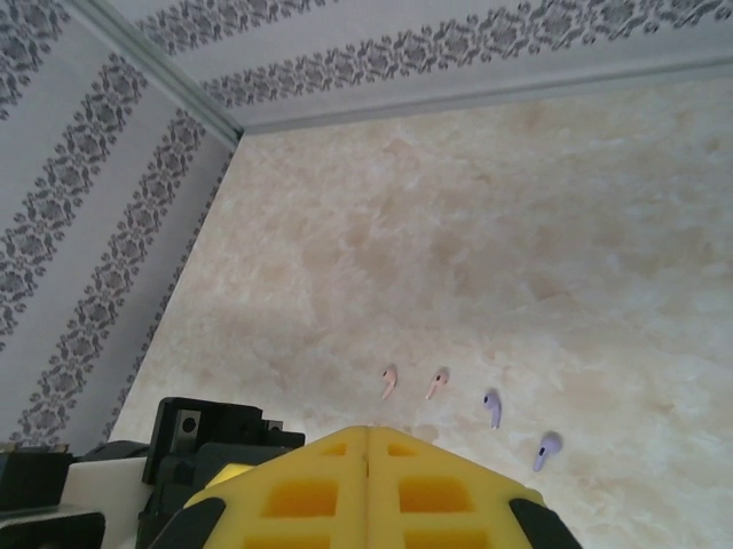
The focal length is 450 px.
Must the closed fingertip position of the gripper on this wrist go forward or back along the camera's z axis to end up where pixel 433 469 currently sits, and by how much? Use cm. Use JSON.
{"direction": "back", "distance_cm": 2.2}

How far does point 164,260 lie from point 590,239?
715 millimetres

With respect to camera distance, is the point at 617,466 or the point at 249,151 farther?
the point at 249,151

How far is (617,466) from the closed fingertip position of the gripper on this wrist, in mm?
366

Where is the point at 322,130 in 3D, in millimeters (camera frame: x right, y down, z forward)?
(-74, -247, 749)

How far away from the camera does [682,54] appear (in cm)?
48.2

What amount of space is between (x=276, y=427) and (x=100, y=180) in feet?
2.250

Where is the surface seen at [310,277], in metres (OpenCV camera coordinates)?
(-0.078, -0.003, 0.630)

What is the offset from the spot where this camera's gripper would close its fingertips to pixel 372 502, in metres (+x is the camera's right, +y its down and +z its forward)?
(0.000, -0.004, -0.031)

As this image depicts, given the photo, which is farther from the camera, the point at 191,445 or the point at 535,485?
the point at 535,485

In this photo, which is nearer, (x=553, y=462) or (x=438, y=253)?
(x=553, y=462)

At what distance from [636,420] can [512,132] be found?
0.354m

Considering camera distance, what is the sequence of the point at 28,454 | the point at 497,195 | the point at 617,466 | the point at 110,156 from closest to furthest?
1. the point at 28,454
2. the point at 617,466
3. the point at 497,195
4. the point at 110,156

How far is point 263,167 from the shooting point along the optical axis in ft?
2.592

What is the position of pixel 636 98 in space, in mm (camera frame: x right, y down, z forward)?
(297, -199, 491)

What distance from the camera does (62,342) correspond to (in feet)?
2.316

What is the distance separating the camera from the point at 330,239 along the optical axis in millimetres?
639

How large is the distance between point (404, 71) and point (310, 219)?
249 mm

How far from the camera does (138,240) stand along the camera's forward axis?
792 millimetres

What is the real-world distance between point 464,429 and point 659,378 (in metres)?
0.177

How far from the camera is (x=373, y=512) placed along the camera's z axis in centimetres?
6.0

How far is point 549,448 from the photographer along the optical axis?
0.396m

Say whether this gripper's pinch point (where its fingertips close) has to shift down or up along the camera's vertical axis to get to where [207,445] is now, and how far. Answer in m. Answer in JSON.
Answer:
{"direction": "down", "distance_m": 0.025}

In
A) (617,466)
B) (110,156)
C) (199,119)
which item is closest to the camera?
(617,466)

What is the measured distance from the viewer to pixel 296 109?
795 mm

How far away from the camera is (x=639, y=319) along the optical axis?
40.4 cm

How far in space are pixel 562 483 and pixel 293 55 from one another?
65.2 cm
